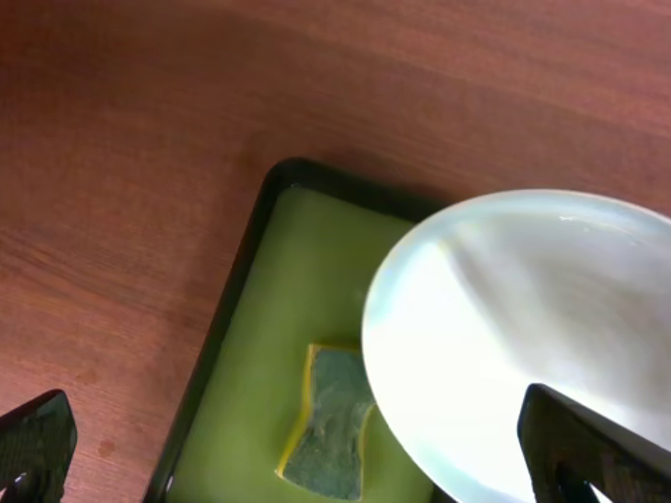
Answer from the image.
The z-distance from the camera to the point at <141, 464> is 30 cm.
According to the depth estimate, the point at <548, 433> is 9 cm from the camera.
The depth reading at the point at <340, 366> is 31 cm.
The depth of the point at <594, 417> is 8 cm.
